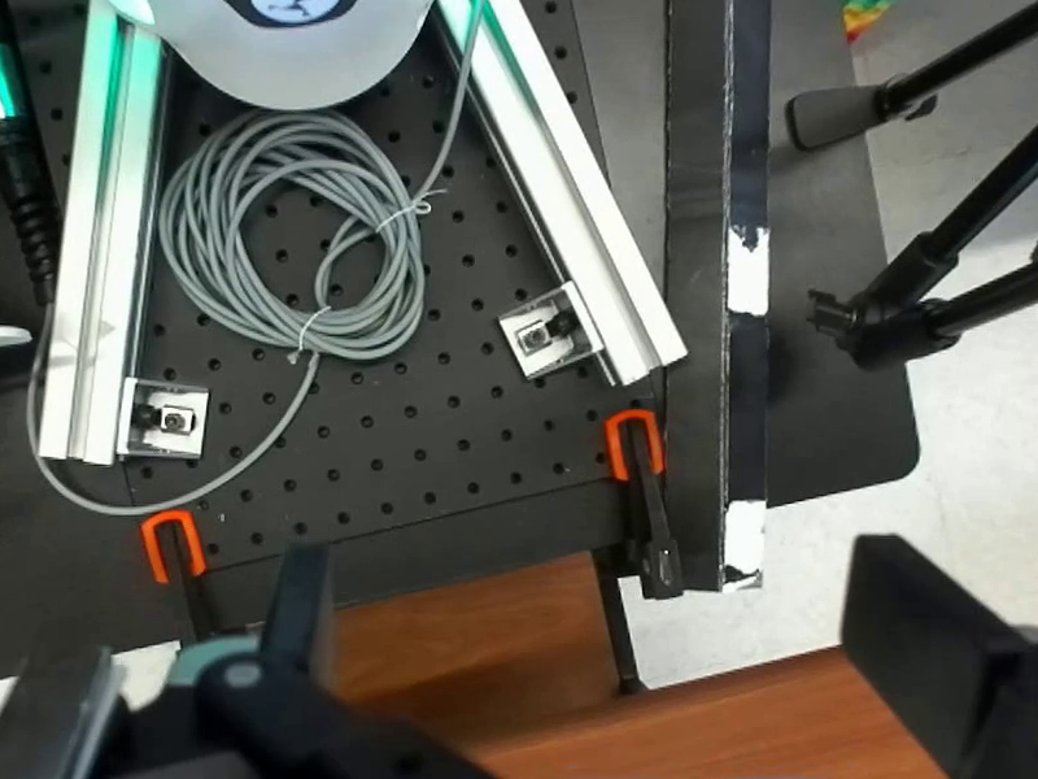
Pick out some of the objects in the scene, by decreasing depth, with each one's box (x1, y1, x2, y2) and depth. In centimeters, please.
1. orange and black clamp: [141, 510, 217, 647]; 54.6 cm
2. coiled gray cable: [27, 0, 489, 517]; 53.8 cm
3. orange and black clamp: [605, 409, 685, 599]; 53.5 cm
4. silver aluminum rail: [437, 0, 686, 384]; 52.5 cm
5. silver aluminum rail: [39, 0, 170, 465]; 52.2 cm

